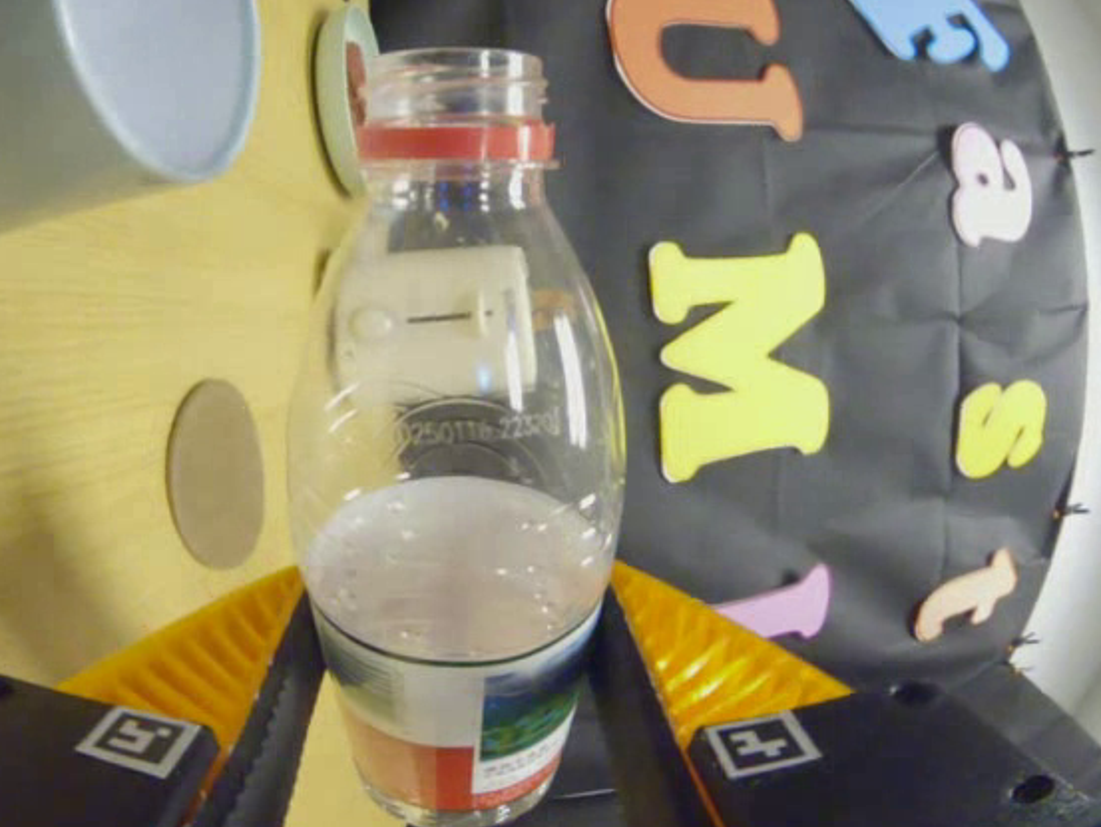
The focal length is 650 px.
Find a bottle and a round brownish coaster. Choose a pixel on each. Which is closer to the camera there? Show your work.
Bottle: pixel (458, 401), depth ≈ 9.6 cm
Round brownish coaster: pixel (220, 477), depth ≈ 29.8 cm
Comparison: 9.6 < 29.8
Answer: bottle
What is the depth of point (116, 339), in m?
0.235
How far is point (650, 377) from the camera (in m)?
0.830
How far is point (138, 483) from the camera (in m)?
0.236
